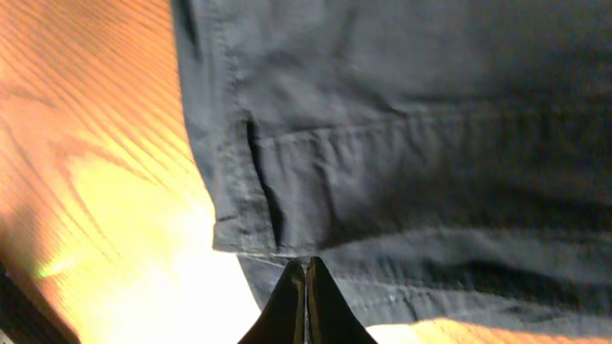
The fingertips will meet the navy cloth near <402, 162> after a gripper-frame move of 1.8in right, 0.6in up and 2.3in forward.
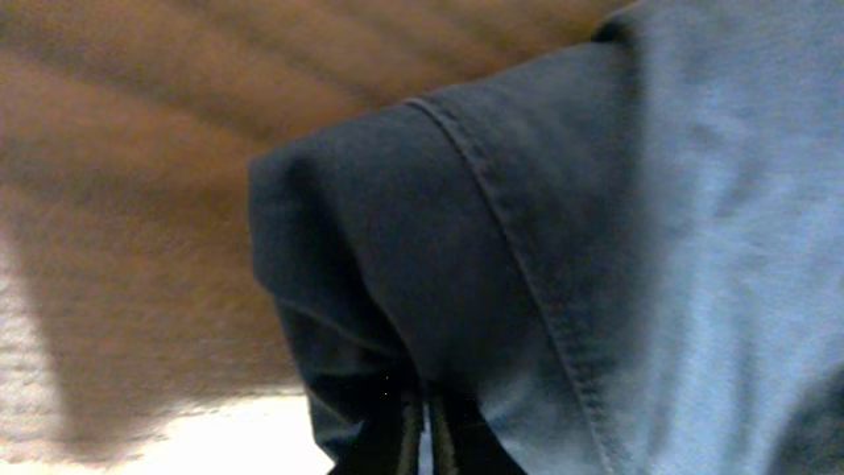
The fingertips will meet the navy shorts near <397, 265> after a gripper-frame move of 0.2in left, 1.2in up and 0.1in forward.
